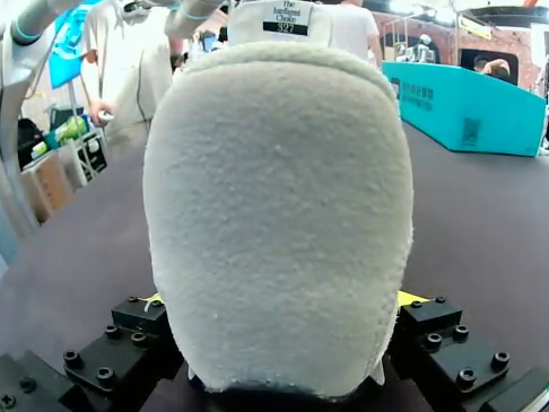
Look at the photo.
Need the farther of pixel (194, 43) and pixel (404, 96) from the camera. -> Pixel (194, 43)
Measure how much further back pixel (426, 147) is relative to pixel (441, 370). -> 280 mm
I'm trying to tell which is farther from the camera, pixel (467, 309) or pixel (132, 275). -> Pixel (132, 275)
